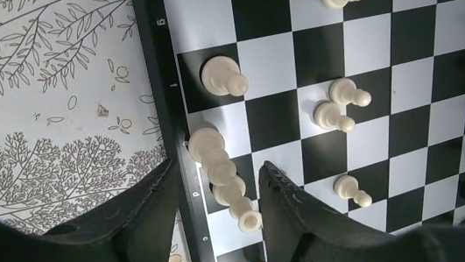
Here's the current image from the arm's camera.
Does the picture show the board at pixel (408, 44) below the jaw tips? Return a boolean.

False

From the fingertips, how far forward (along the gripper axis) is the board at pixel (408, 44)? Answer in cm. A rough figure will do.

9

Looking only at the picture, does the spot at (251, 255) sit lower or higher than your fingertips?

Lower

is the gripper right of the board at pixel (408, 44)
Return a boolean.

False

